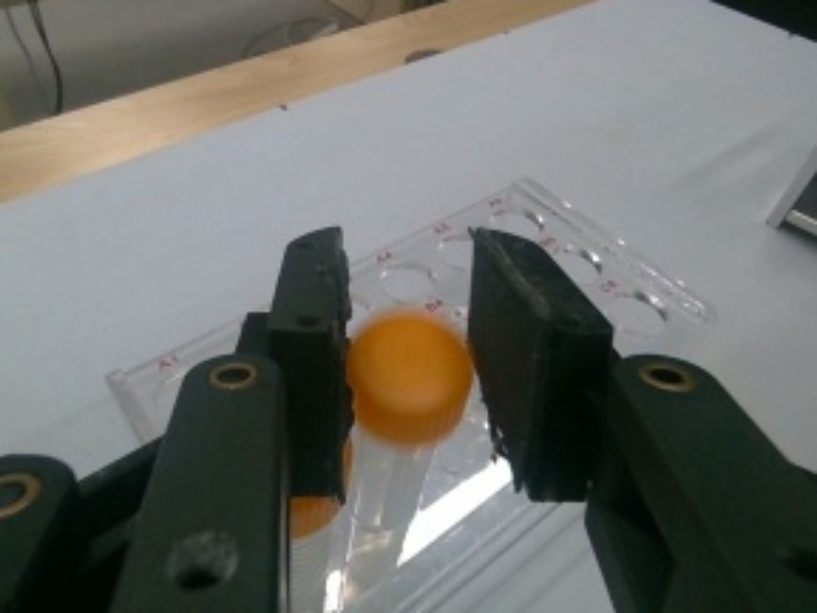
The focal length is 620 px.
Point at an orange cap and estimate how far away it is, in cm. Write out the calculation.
Position in the image: (407, 359)
Edges: (408, 310), (408, 444)
Size in the image = 444 − 310 = 134 px
True size ≈ 2.0 cm
Depth = focal length × true size ÷ size in the image = 620 × 2.0 ÷ 134 = 9.3 cm
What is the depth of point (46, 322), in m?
0.261
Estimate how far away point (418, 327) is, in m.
0.094
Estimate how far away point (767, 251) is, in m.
0.306
